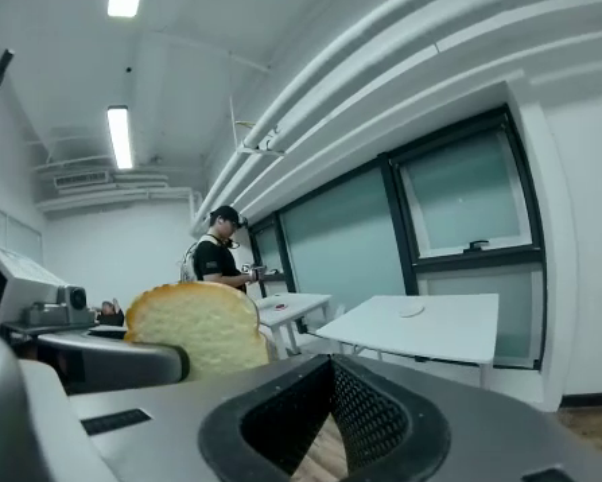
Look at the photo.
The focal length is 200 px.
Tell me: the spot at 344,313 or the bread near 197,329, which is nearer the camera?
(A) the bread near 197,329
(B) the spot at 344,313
(A)
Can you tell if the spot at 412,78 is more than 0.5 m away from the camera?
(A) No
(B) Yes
(B)
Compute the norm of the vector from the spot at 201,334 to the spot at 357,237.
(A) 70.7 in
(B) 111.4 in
(A)
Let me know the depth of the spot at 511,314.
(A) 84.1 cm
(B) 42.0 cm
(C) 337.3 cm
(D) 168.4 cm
(A)
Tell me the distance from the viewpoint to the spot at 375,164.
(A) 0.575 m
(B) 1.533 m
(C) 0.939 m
(B)
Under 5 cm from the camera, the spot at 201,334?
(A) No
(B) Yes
(A)
